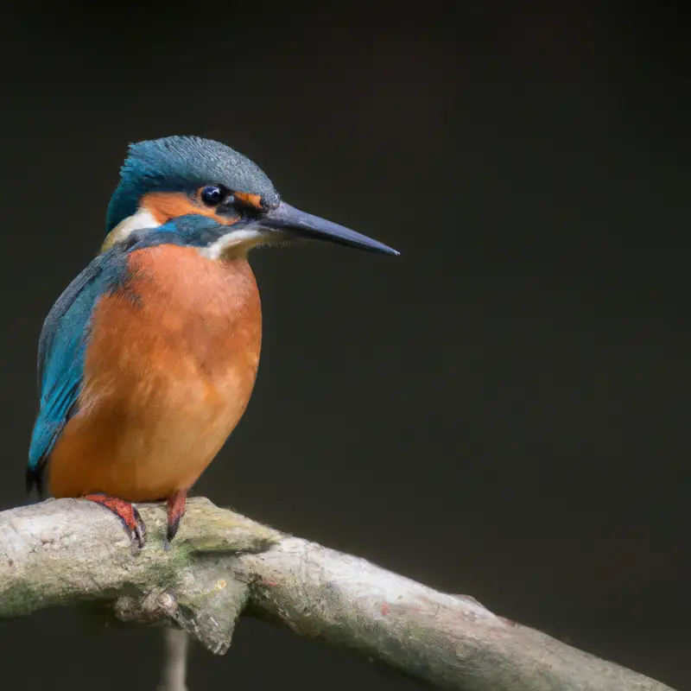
the kingfisher distance from lens	0.398 meters
range to the spot at 144,380	0.398 meters
estimated 3D distance, the spot at 220,568 to the kingfisher @ 161,329	0.066 meters
the spot at 129,568 depth	0.397 meters
the spot at 120,320 depth from viewpoint	0.401 meters
the spot at 220,568 depth from viewpoint	0.406 meters
